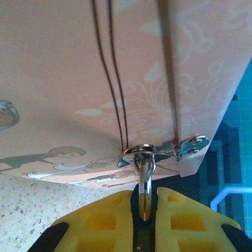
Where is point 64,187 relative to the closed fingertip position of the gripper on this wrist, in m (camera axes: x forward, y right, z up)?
(0.107, -0.067, -0.025)

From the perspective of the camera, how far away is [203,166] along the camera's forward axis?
636mm

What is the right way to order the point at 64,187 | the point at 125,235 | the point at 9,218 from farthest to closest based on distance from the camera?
the point at 64,187, the point at 9,218, the point at 125,235

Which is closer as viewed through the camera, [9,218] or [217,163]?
[9,218]

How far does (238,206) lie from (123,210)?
0.659m

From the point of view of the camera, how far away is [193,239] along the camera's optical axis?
0.183 ft

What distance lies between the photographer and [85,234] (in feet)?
0.194

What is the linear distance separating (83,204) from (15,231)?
9.8 cm

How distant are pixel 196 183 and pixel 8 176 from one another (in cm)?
59.9

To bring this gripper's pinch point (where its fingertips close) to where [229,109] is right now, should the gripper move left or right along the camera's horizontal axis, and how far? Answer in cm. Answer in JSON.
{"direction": "right", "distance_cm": 32.9}

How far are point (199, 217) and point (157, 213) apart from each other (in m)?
0.014

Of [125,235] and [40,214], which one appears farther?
[40,214]

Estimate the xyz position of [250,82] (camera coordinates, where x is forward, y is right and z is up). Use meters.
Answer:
(0.636, 0.408, 0.142)

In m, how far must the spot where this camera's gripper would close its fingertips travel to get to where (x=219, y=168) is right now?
0.610

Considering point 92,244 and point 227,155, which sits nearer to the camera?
point 92,244

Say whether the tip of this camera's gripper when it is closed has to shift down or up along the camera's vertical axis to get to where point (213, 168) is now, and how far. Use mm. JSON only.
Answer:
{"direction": "down", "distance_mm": 100}

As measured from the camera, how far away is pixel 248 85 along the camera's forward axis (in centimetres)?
63.7

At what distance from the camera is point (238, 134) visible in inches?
24.52

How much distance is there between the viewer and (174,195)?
0.081 metres

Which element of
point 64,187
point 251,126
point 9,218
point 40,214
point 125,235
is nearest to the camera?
point 125,235

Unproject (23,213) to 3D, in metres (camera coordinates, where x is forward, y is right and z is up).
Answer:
(0.149, -0.072, -0.062)

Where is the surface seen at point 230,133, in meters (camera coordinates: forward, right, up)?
(0.629, 0.336, -0.023)

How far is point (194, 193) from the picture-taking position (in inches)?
24.80

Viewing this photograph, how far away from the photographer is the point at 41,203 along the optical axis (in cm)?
16.7

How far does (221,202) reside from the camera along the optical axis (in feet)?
1.988

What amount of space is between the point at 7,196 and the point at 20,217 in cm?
2.1
